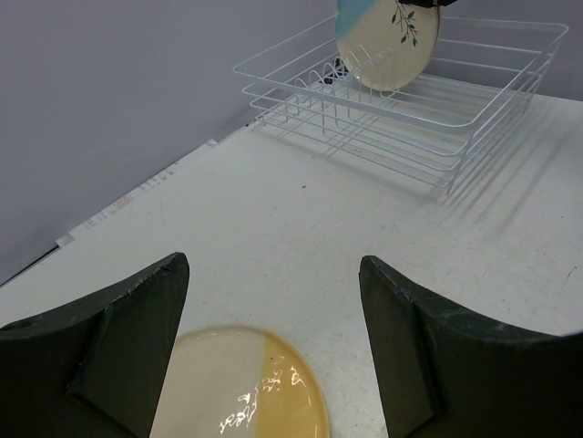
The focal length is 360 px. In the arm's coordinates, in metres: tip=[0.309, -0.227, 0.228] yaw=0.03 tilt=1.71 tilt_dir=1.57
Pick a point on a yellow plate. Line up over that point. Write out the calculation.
Yellow plate: pixel (238, 382)
Spot straight below the gripper: (325, 434)
Error right in the picture ~ -0.080 m
Error up in the picture ~ 0.048 m
Picture right, in the arm's axes = (cos(yaw), sin(yaw)) = (cos(0.03), sin(0.03)) = (1.000, 0.030)
Picture up, in the arm's axes = (-sin(yaw), cos(yaw)) = (-0.030, 1.000)
Move = error right * picture right + error up * picture up = -0.080 * (1.000, 0.030) + 0.048 * (-0.030, 1.000) = (-0.081, 0.046) m
New position = tip + move = (0.309, -0.227) + (-0.081, 0.046) = (0.228, -0.181) m
Distance to move = sqrt((-0.081)**2 + 0.046**2) = 0.093 m
Lined up before moving (within 0.02 m)? 0.093 >= 0.02, so no
